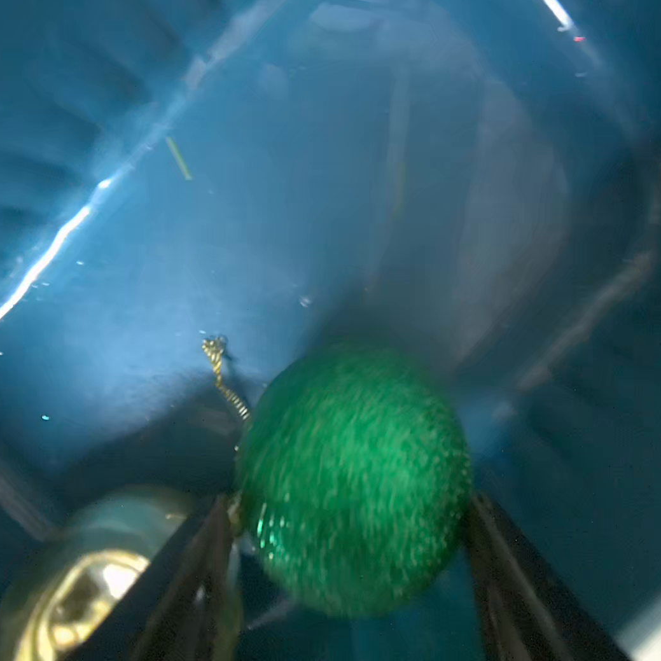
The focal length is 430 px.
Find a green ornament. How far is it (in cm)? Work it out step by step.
Position in the image: (355, 466)
Endpoints: (238, 482), (470, 482)
Apparent span = 470 − 238 = 232 px
Actual span ≈ 5.0 cm
Distance from the camera = focal length × actual span / apparent span = 430 × 5.0 / 232 = 9.3 cm
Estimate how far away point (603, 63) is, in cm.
12.4
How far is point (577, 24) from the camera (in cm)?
12.3
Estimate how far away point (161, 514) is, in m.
0.111
